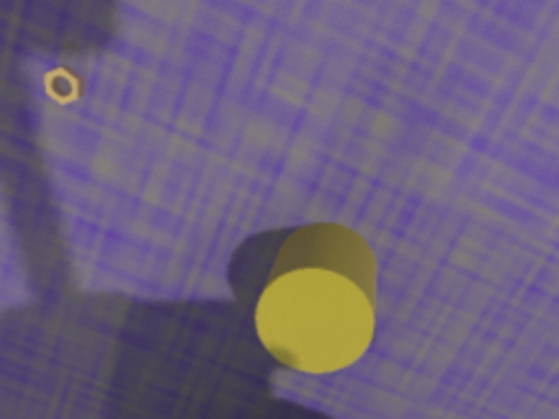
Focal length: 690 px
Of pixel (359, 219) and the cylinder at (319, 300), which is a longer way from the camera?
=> Pixel (359, 219) sits farther back.
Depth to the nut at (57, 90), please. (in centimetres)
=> It's 23.7 cm away.
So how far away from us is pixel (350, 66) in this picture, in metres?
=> I'd say 0.221 m.
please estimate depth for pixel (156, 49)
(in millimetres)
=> 230 mm.
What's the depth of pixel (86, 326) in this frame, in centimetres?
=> Approximately 26.6 cm.
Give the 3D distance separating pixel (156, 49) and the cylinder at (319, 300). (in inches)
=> About 3.6 in, straight-line.
